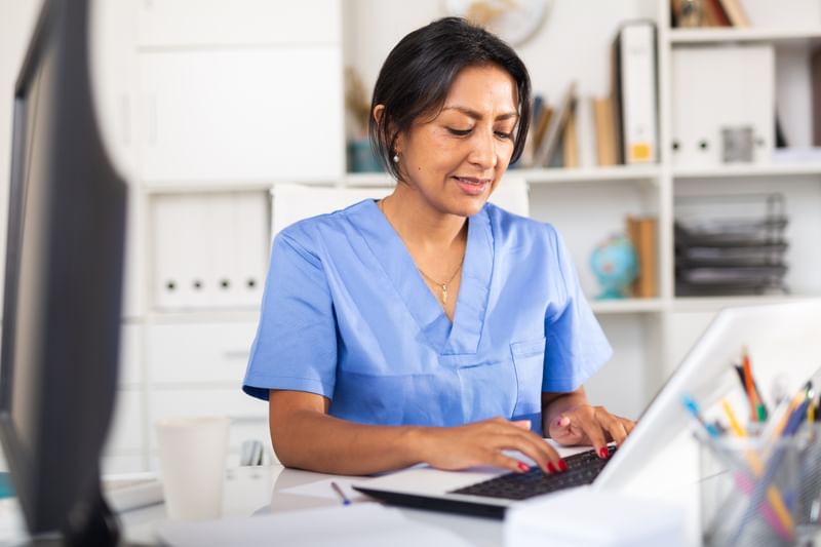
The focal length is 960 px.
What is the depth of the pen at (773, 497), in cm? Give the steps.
Edges: (746, 451), (790, 541)
Physical size across the line of sight ~ 6.9 cm
Apparent size = sqrt((790 - 746)**2 + (541 - 451)**2) = 100 px
Depth = focal length * physical size / apparent size = 960 * 6.9 / 100 = 66.2 cm
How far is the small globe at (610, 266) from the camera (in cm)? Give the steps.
Edges: (617, 233), (616, 299)
Physical size across the line of sight ~ 19.1 cm
Apparent size = sqrt((617 - 616)**2 + (299 - 233)**2) = 66 px
Depth = focal length * physical size / apparent size = 960 * 19.1 / 66 = 277.8 cm
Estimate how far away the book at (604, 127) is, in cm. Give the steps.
Edges: (602, 97), (608, 166)
Physical size across the line of sight ~ 20.1 cm
Apparent size = sqrt((608 - 602)**2 + (166 - 97)**2) = 69 px
Depth = focal length * physical size / apparent size = 960 * 20.1 / 69 = 279.7 cm
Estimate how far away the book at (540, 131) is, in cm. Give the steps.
Edges: (553, 108), (533, 156)
Physical size across the line of sight ~ 15.3 cm
Apparent size = sqrt((553 - 533)**2 + (156 - 108)**2) = 52 px
Depth = focal length * physical size / apparent size = 960 * 15.3 / 52 = 282.5 cm
